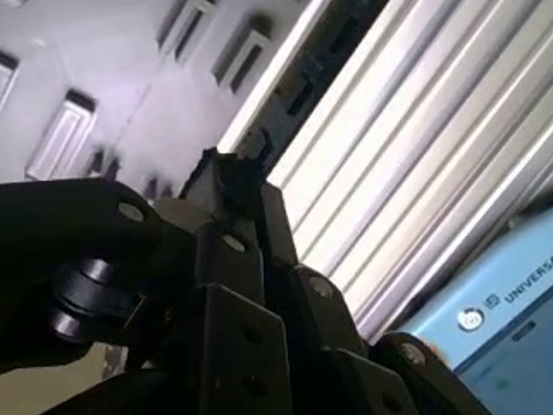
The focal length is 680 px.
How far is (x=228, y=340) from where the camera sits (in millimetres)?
88

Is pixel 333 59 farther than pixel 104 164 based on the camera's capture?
No

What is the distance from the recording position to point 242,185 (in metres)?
0.150

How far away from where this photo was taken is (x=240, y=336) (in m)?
0.090

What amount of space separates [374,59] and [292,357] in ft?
1.016

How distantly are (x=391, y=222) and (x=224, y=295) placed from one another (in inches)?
14.03

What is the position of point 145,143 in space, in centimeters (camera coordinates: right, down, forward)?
(-7.6, -3.7, 39.0)

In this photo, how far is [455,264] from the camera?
0.464m

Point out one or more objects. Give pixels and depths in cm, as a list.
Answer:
- memory stick (347, 12): 15.5 cm

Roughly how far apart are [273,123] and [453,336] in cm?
32.6

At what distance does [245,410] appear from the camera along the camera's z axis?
0.077 metres

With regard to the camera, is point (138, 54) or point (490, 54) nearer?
point (138, 54)

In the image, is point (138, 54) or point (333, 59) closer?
point (333, 59)

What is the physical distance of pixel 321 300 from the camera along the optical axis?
0.121 metres

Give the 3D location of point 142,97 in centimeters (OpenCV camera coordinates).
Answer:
(-7.5, -6.1, 37.8)

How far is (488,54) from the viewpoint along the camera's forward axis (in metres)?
0.405

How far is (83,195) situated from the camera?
10.4 cm
